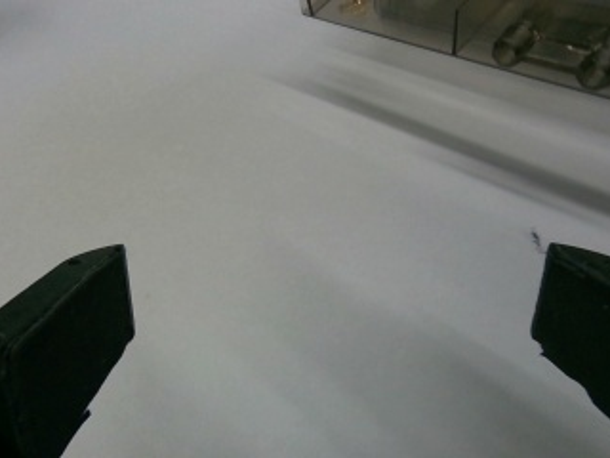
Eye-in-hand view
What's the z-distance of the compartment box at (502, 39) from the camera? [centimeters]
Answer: Depth: 13.0 centimeters.
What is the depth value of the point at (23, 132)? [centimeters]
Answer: It's roughly 25.3 centimeters from the lens.
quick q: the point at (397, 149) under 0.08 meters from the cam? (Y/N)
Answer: N.
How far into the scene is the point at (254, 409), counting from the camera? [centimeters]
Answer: It's 13.0 centimeters away.
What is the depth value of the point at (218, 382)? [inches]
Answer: I'd estimate 5.4 inches.
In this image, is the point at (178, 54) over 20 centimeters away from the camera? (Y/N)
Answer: Y.
